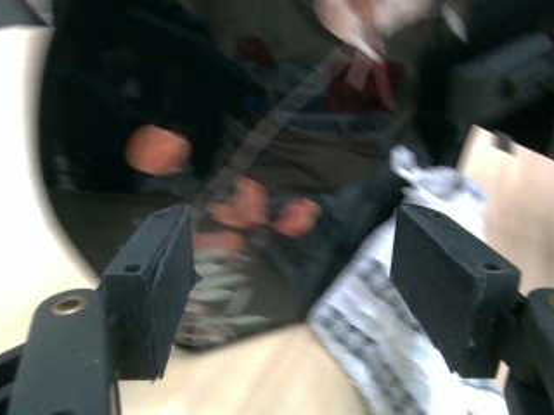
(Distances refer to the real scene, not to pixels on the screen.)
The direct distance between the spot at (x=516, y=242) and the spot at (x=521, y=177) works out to 0.12 m.
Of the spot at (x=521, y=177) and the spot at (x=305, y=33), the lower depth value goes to the spot at (x=305, y=33).
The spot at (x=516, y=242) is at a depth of 0.33 m.
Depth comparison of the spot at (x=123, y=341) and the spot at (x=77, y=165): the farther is the spot at (x=77, y=165).
